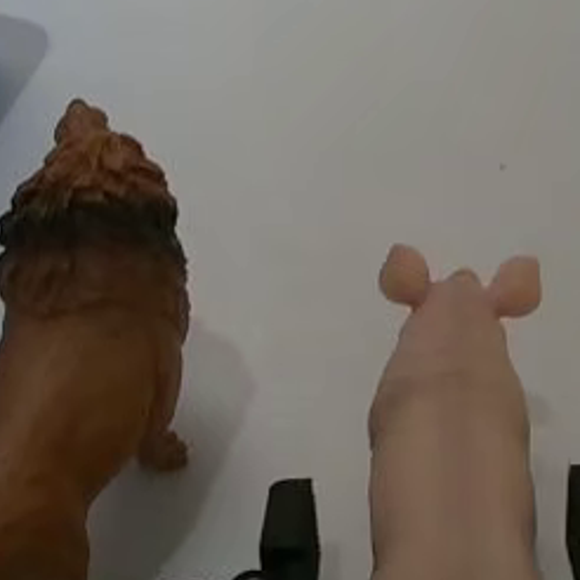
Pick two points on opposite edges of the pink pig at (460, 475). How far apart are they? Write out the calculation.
Physical size ~ 2.7 cm
Opposite edges: (371, 475), (531, 475)
Apparent size = 531 - 371 = 160 px
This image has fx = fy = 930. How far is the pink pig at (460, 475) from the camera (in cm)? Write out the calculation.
Depth = focal length * physical size / apparent size = 930 * 2.7 / 160 = 15.7 cm
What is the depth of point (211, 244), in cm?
23.6
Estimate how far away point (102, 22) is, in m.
0.294
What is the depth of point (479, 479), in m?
0.152
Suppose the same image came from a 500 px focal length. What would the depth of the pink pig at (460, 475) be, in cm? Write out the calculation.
Depth = focal length * physical size / apparent size = 500 * 2.7 / 160 = 8.4 cm
